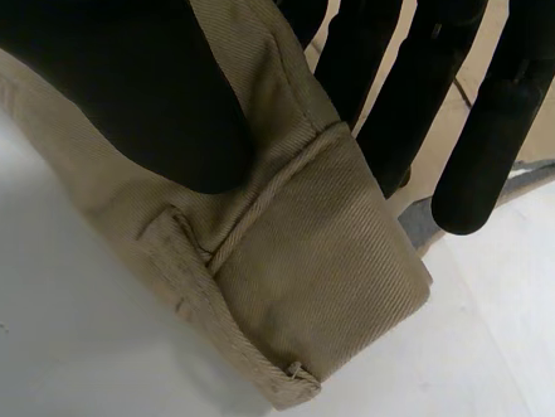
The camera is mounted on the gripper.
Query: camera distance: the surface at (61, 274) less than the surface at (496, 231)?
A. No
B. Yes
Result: B
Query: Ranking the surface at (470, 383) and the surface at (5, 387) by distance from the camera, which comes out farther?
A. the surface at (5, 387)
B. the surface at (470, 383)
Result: B
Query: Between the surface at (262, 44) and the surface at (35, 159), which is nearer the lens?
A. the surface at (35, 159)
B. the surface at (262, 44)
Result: B
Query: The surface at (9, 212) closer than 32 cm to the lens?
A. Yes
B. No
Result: A
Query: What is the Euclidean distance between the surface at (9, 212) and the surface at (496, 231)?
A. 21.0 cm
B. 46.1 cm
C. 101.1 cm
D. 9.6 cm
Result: A
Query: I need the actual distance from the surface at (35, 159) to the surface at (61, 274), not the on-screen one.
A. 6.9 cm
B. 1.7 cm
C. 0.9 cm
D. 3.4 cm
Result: D
